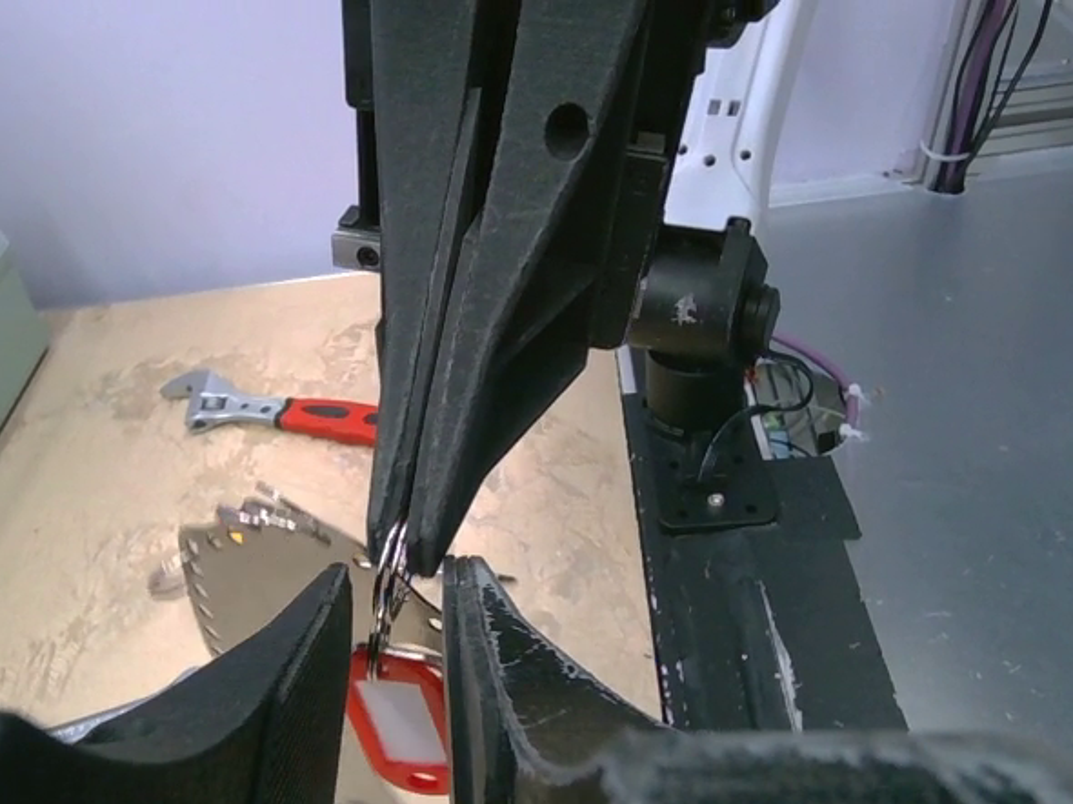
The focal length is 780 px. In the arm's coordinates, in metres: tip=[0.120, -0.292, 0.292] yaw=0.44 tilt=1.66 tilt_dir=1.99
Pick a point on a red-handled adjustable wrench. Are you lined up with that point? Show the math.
Red-handled adjustable wrench: pixel (331, 419)
Spot straight below the gripper: (406, 571)
Error right in the picture ≈ -0.130 m
Error up in the picture ≈ 0.349 m
Picture right, in the arm's axes = (cos(yaw), sin(yaw)) = (cos(0.44), sin(0.44)) = (0.905, 0.426)
Picture up, in the arm's axes = (-sin(yaw), cos(yaw)) = (-0.426, 0.905)
Move = error right × picture right + error up × picture up = -0.130 × (0.905, 0.426) + 0.349 × (-0.426, 0.905) = (-0.266, 0.260) m
Goal = tip + move = (0.120, -0.292) + (-0.266, 0.260) = (-0.146, -0.032) m
Length of the move = √((-0.266)² + 0.260²) = 0.372 m
Lined up (within 0.02 m)? 0.372 ≥ 0.02, so no
